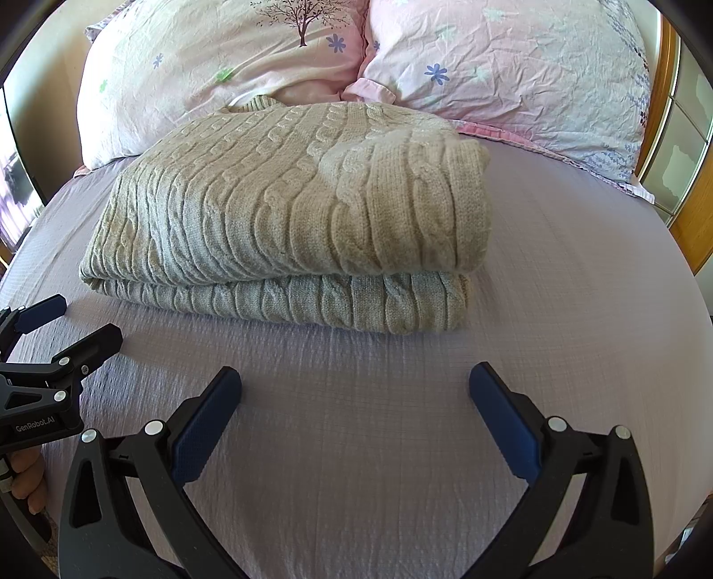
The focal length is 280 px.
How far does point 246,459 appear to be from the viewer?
0.338 feet

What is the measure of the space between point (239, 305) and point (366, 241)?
0.075 metres

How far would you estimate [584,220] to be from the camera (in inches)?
7.37

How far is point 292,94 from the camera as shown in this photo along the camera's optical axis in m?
0.246

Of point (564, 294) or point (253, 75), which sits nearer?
point (564, 294)

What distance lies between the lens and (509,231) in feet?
0.582

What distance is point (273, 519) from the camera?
8.7 centimetres

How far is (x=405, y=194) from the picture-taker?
0.279 ft

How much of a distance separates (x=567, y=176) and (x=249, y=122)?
32.7 cm

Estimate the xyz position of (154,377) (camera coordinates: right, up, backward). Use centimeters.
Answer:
(-11.6, -5.0, -12.0)

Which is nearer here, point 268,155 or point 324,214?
point 324,214

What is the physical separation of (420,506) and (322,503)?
44 mm

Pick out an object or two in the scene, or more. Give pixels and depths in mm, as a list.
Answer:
- lilac sheet (557, 289): 150 mm

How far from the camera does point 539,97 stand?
20.0 centimetres

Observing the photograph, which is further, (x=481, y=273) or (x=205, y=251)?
(x=481, y=273)

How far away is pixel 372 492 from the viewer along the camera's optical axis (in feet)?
0.318

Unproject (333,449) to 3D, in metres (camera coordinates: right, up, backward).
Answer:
(-0.011, -0.072, -0.109)

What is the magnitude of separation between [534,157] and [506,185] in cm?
10.1
